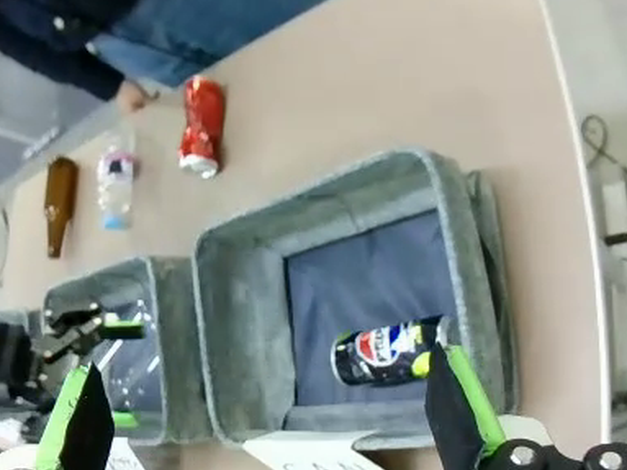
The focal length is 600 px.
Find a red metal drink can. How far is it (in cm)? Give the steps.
Position in the image: (198, 128)
Endpoints: (198, 174), (206, 77)
Size in pixels = sqrt((206 - 198)^2 + (174 - 77)^2) = 97 px
Real size: about 13.3 cm
Depth = focal length * real size / size in pixels = 600 * 13.3 / 97 = 82.3 cm
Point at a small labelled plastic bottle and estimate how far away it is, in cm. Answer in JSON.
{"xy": [117, 185], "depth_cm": 91.1}
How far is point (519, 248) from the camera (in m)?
0.47
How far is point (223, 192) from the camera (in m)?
0.77
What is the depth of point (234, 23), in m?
0.94
